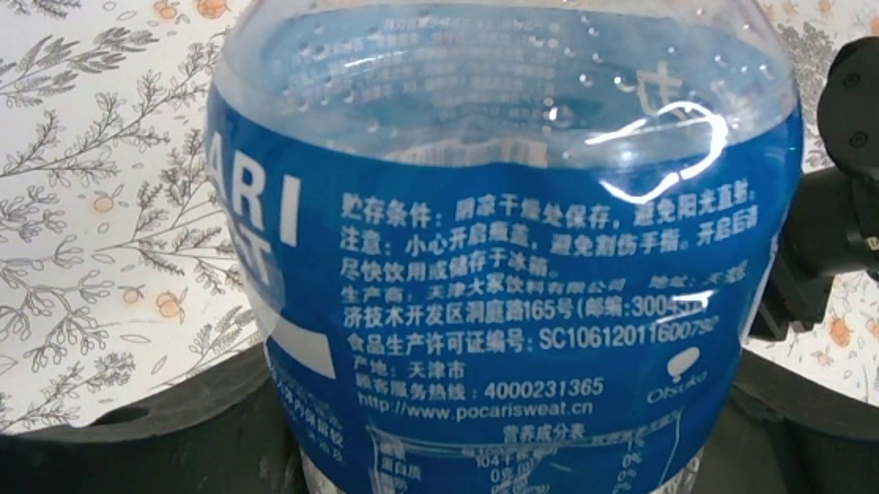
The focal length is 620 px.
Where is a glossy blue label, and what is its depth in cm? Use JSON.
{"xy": [501, 340], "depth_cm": 5.9}
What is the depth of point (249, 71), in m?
0.062
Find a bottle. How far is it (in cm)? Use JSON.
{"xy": [506, 123], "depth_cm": 5.8}
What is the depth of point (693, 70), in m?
0.061
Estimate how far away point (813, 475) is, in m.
0.065
